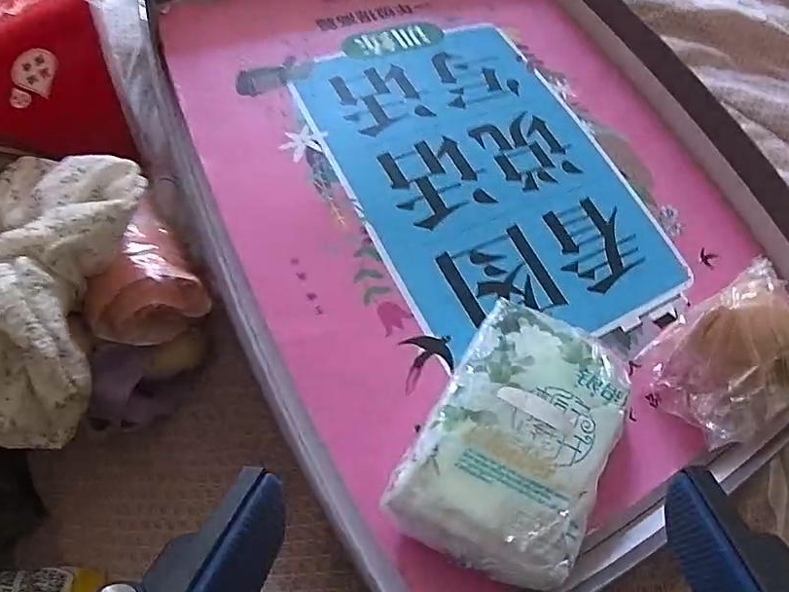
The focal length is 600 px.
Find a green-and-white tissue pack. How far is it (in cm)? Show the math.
Position in the image: (511, 448)
Edge pixels: (438, 403), (598, 486)
Apparent span = √((598 − 438)² + (486 − 403)²) = 180 px
True span ≈ 5.1 cm
Depth = focal length × true span / apparent span = 600 × 5.1 / 180 = 17.0 cm
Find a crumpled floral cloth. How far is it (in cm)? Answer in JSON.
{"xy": [0, 297], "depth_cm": 11.2}
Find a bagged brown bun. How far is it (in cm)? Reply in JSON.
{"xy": [744, 360], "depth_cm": 18.7}
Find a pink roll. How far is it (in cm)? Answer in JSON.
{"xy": [146, 287], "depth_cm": 15.3}
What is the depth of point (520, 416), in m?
0.17
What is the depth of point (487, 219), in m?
0.23
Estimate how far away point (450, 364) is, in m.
0.20
